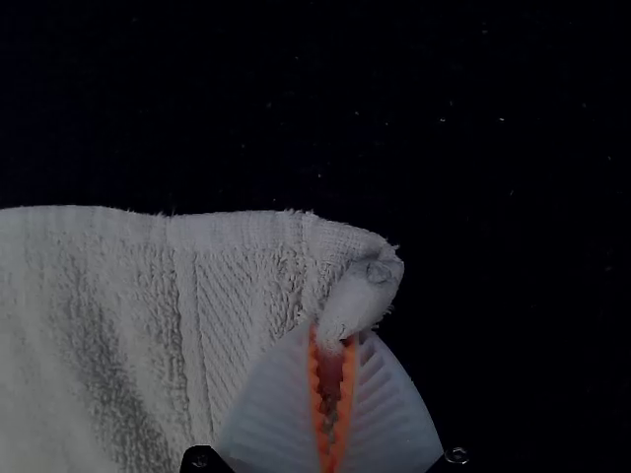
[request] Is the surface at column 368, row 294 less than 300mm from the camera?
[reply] Yes
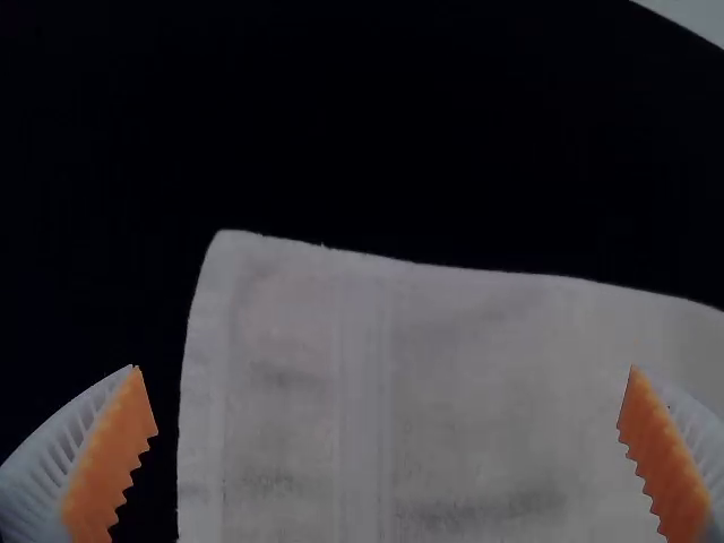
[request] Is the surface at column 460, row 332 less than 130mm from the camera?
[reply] No
